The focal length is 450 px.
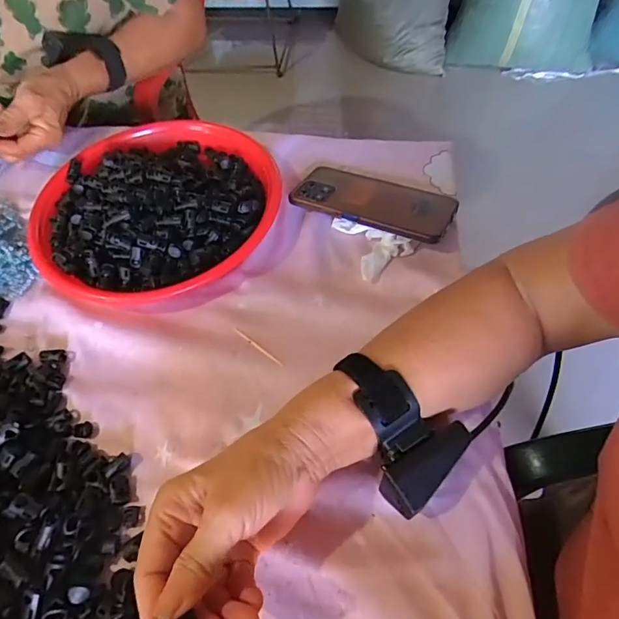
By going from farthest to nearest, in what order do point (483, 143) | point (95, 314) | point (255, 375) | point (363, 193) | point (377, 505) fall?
point (483, 143) → point (363, 193) → point (95, 314) → point (255, 375) → point (377, 505)

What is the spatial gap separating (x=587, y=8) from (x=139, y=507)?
5.377 feet

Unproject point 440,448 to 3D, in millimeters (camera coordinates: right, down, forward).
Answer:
(90, 96, 308)

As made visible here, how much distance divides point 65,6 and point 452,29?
126.3 centimetres

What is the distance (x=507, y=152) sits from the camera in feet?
5.40

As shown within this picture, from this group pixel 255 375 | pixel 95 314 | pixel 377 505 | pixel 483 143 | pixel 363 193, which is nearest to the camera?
pixel 377 505

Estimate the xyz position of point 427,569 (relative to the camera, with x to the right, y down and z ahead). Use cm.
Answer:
(7.7, 17.1, 29.4)

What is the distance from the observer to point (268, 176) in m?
0.48

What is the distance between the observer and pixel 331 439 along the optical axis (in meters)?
0.29

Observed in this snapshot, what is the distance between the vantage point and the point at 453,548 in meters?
0.30

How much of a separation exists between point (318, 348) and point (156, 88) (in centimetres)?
51.7

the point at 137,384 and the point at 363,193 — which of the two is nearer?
the point at 137,384

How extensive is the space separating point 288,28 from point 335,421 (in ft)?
6.55

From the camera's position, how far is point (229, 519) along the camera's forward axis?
24.2 centimetres

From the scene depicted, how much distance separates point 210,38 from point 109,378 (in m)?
2.01

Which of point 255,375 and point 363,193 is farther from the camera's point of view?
point 363,193

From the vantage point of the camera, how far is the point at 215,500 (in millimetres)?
247

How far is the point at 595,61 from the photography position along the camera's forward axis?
1.40 meters

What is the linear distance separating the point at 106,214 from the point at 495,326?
0.37 metres

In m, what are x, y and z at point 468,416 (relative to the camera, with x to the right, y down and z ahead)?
(0.124, 0.084, 0.349)

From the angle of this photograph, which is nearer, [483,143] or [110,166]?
[110,166]

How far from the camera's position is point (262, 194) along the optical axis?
47.9cm

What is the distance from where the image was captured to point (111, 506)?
0.33 metres
